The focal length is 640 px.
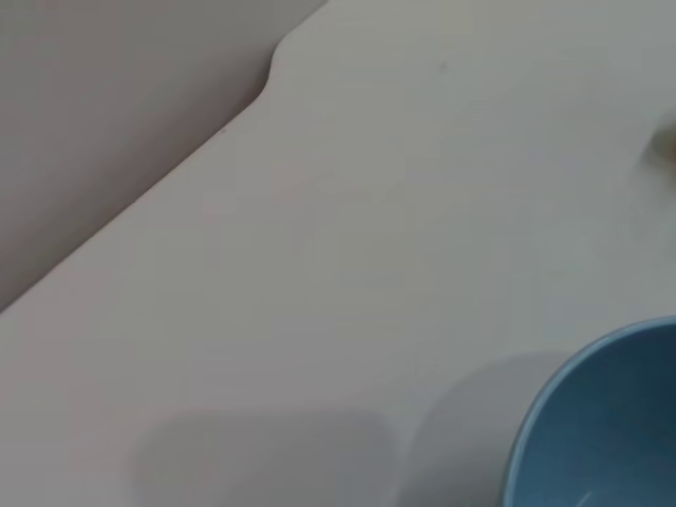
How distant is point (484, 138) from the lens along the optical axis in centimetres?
36.2

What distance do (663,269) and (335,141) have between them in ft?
0.594

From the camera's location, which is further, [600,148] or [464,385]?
[600,148]

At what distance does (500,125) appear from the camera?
367 mm

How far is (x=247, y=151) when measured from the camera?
0.366 metres

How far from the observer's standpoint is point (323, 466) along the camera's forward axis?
0.262m

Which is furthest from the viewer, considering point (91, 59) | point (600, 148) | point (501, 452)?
point (600, 148)

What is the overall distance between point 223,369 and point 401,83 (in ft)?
0.679

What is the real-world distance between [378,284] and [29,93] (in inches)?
7.10

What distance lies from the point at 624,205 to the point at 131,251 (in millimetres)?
252

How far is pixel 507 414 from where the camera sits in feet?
0.889

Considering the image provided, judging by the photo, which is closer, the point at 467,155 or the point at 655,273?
the point at 655,273

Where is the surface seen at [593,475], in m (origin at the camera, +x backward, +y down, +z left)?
(-0.242, 0.082, -0.098)

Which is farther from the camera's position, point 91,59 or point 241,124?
point 241,124

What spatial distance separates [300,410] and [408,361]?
0.052 metres

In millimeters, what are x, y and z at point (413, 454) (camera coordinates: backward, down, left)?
(-263, 81, -34)

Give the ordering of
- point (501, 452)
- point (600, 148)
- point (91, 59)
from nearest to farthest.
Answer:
point (501, 452) < point (91, 59) < point (600, 148)

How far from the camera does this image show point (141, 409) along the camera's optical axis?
0.281 metres

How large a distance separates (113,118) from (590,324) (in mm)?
255

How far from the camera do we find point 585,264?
31.1 centimetres

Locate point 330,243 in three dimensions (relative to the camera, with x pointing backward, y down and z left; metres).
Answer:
(-0.326, -0.007, 0.000)

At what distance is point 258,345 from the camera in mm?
295

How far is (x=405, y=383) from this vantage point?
281mm
